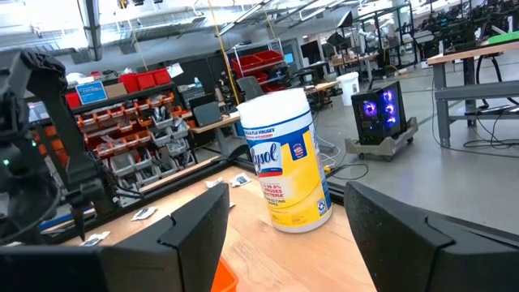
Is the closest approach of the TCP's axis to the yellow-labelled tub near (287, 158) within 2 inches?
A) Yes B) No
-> B
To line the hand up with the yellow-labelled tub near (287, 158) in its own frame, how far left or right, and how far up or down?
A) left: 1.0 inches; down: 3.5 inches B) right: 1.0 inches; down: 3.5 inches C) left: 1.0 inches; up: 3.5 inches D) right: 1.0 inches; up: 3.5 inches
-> B
